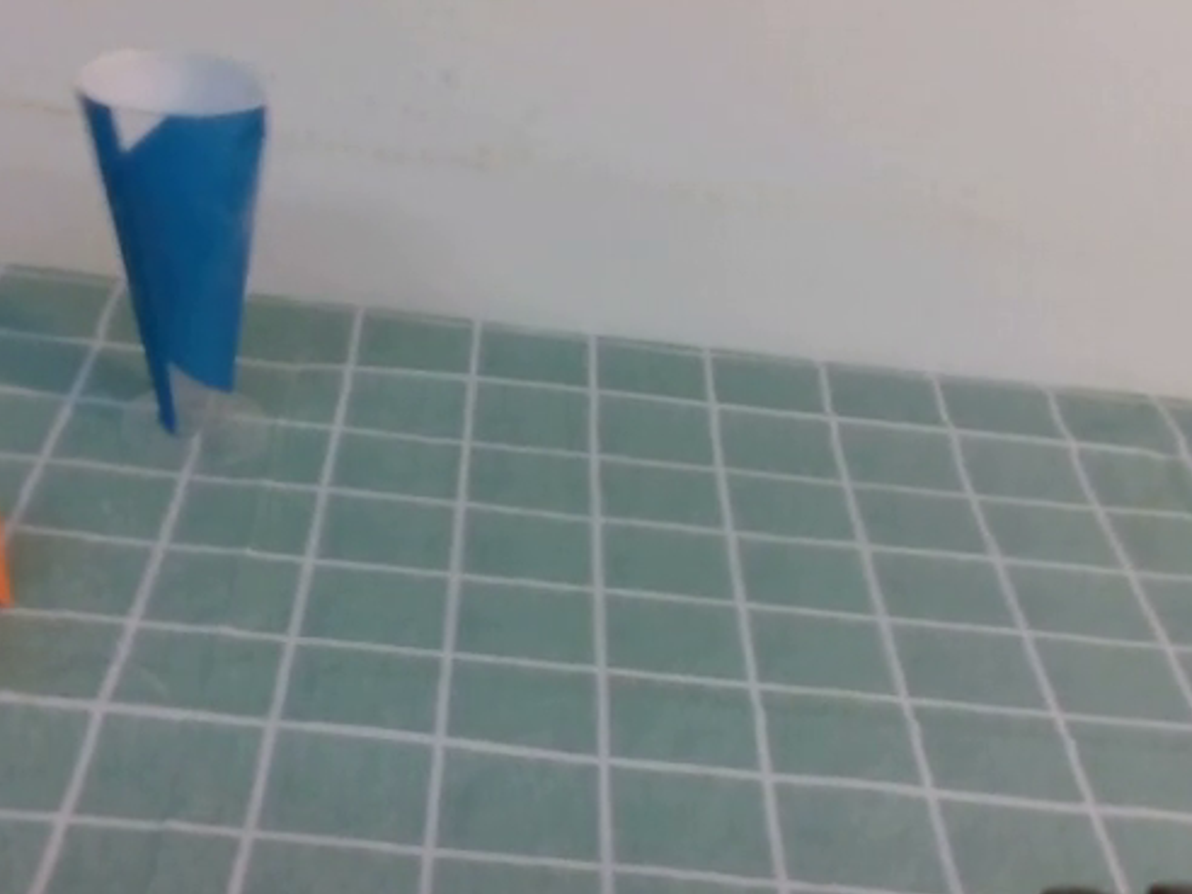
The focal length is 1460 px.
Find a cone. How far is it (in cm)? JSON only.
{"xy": [178, 119], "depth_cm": 42.5}
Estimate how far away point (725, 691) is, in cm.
48.3
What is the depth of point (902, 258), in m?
0.612
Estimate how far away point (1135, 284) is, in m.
0.623
